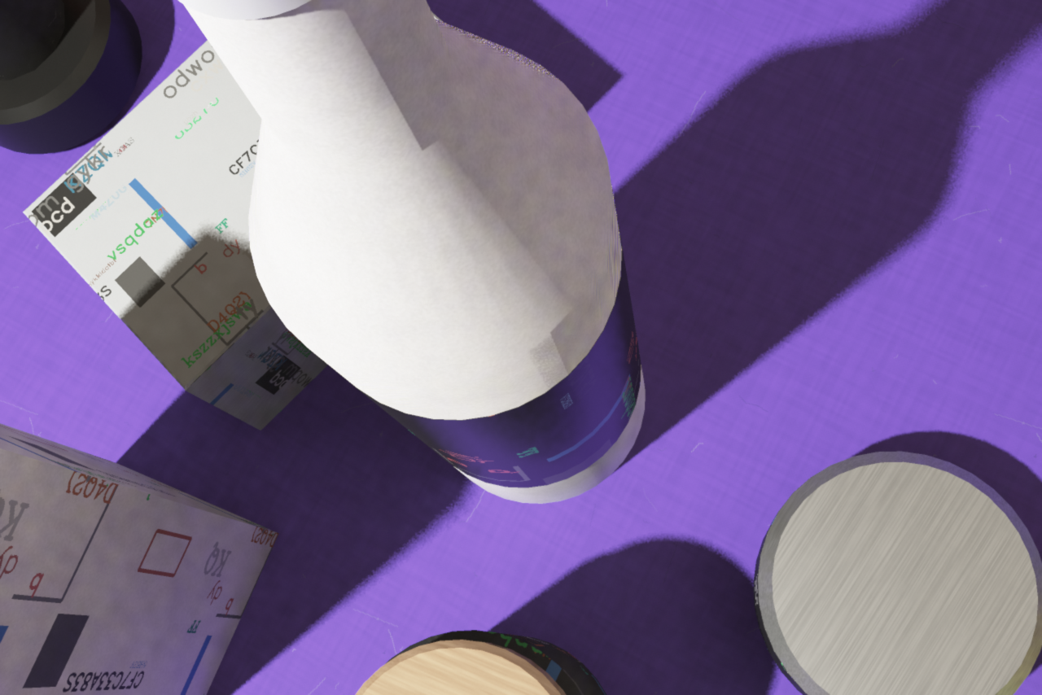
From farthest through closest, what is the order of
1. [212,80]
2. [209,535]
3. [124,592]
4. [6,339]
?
1. [6,339]
2. [212,80]
3. [209,535]
4. [124,592]

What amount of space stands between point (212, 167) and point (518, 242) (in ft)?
0.663

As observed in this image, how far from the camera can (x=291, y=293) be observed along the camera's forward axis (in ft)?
0.736

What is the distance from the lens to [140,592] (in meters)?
0.333

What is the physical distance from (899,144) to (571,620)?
0.207m

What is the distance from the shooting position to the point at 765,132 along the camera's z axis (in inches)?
17.00

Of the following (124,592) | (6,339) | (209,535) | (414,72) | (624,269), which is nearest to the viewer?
(414,72)

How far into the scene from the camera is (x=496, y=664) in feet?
0.972

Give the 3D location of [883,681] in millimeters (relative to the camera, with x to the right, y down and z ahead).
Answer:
(107, 99, 346)

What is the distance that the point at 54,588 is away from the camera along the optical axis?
0.949 feet

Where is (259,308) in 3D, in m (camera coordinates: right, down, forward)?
(-0.082, -0.012, 0.367)

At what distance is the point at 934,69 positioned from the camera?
42.9 centimetres

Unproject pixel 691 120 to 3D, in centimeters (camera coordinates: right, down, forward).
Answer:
(6.4, -8.5, 43.7)

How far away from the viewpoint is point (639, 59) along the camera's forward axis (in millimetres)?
447

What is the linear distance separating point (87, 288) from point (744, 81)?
26.4 centimetres

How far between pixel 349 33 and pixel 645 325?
27.7cm

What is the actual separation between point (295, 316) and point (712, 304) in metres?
0.219

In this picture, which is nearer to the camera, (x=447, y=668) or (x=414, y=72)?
(x=414, y=72)

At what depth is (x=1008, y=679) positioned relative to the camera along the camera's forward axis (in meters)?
0.341

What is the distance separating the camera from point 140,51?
47.2 cm

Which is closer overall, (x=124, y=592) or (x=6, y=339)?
(x=124, y=592)

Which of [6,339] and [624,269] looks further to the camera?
[6,339]

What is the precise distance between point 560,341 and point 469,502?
183mm
